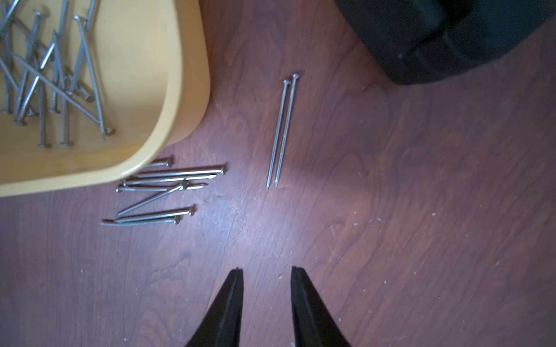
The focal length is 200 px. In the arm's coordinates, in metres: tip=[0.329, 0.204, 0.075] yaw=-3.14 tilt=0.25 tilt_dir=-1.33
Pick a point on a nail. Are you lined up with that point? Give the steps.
Nail: pixel (296, 76)
Spot straight below the gripper: (274, 217)
Offset right in the picture ≈ 0.013 m
Offset up in the picture ≈ 0.100 m
Picture right, in the arm's axes = (cos(yaw), sin(yaw)) = (cos(-3.14), sin(-3.14)) = (-1.000, -0.002)
Picture up, in the arm's axes = (-sin(yaw), cos(yaw)) = (0.002, -1.000)
Move = offset right · picture right + offset up · picture up = 0.013 · (-1.000, -0.002) + 0.100 · (0.002, -1.000) = (-0.013, -0.100) m
New position = tip + move = (0.329, 0.204) + (-0.013, -0.100) = (0.316, 0.104) m
Distance to move = √((-0.013)² + (-0.100)²) = 0.101 m
Lined up (within 0.02 m)? 0.101 ≥ 0.02, so no
